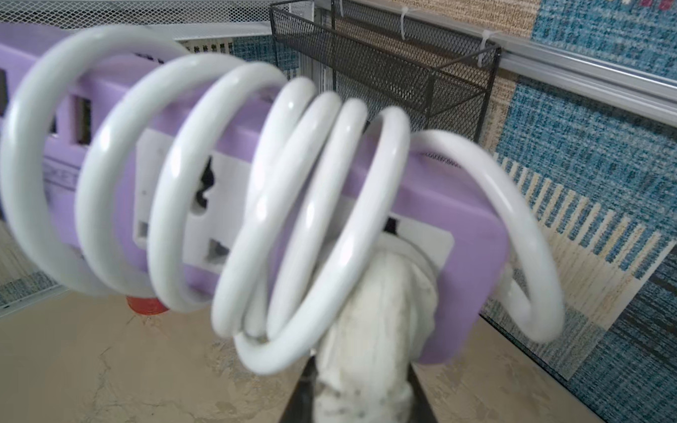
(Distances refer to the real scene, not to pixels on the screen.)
> Determine the distance from the spot at pixel column 630, row 133 to the spot at pixel column 131, row 7.
63.1cm
> I need to know: is the spot at pixel column 655, row 354 nearer the camera than the spot at pixel column 382, row 395 is? (yes/no)
No
> Pick the nearer of the spot at pixel column 630, row 133 and the spot at pixel column 208, row 81.
The spot at pixel column 208, row 81
> I'd like the distance from the camera to the spot at pixel column 131, row 7.
46.1cm
